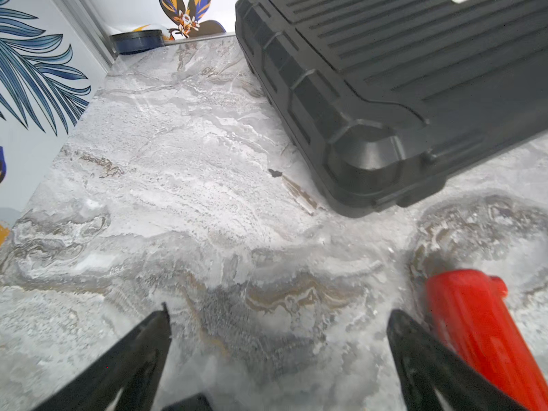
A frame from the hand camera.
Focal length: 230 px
Could you estimate how far point (128, 334) is from the camera? A rough figure will do.
Answer: 0.08 meters
How far does the camera sit from point (359, 270)? A rough figure will do.
Answer: 0.17 meters
Let me know the depth of point (352, 15). A rough figure will do.
Answer: 0.20 meters
Depth reading at point (104, 239)? A rough figure will do.
Answer: 0.22 meters
